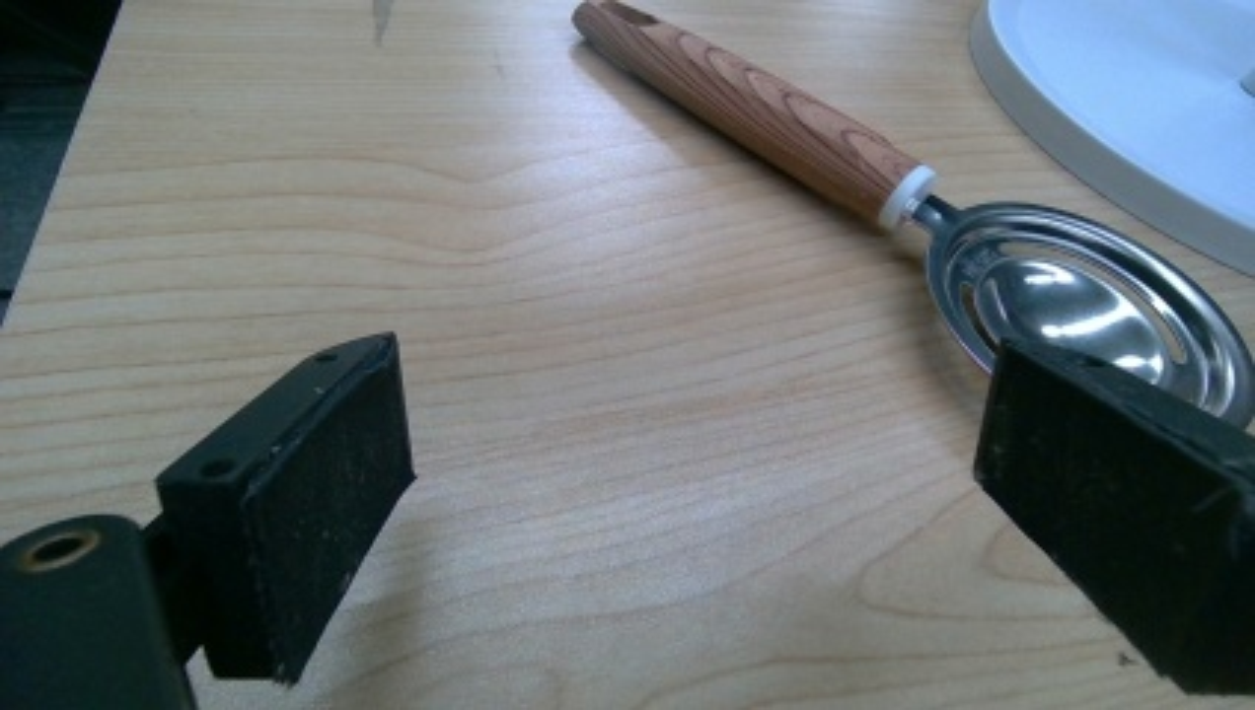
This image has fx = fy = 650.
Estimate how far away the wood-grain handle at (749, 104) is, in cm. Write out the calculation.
True span ≈ 1.8 cm
Edge pixels: (730, 134), (769, 74)
Span in the image = √((769 - 730)² + (134 - 74)²) = 72 px
Distance from the camera = focal length × true span / span in the image = 650 × 1.8 / 72 = 16.2 cm
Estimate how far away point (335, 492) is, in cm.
7.4
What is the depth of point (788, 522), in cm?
12.0
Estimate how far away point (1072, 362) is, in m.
0.08
